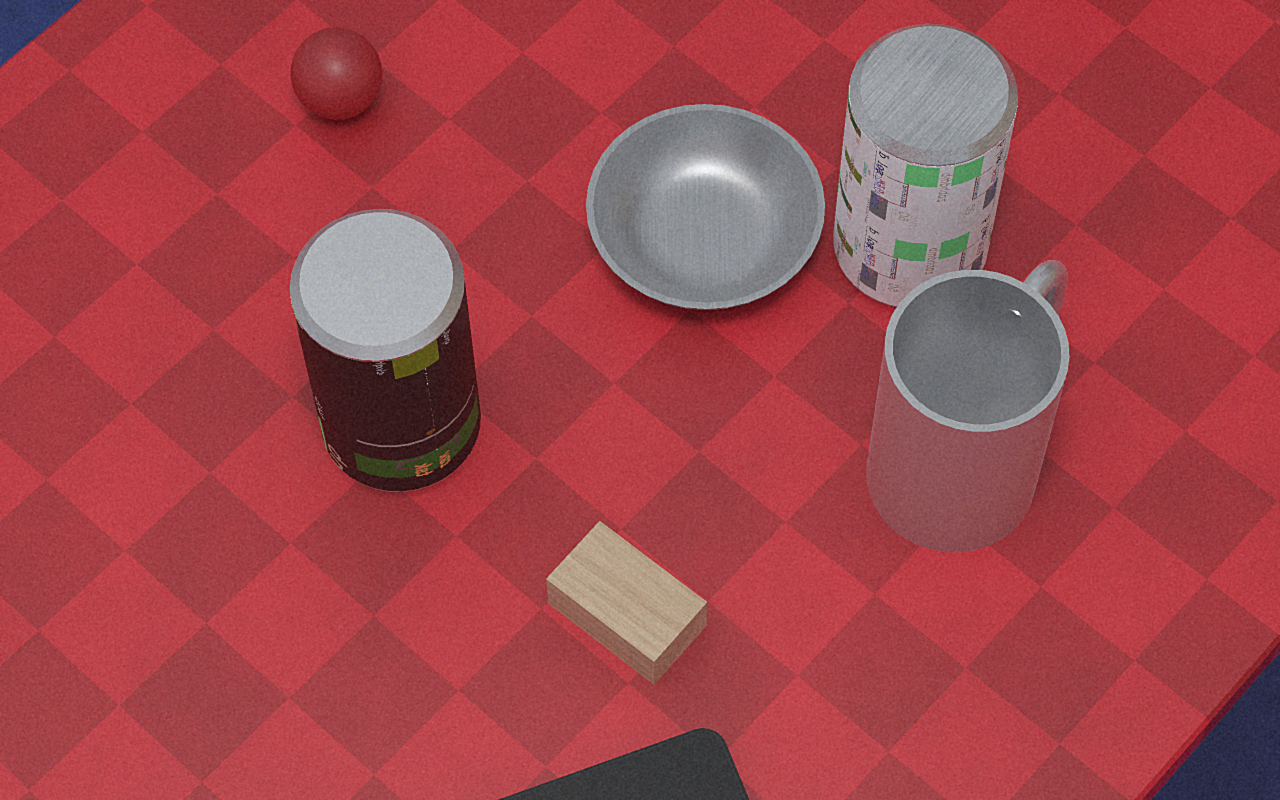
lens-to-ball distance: 122.6 cm
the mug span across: 6.7 cm
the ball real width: 3.9 cm
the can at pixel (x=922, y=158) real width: 6.4 cm
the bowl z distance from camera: 123.3 cm
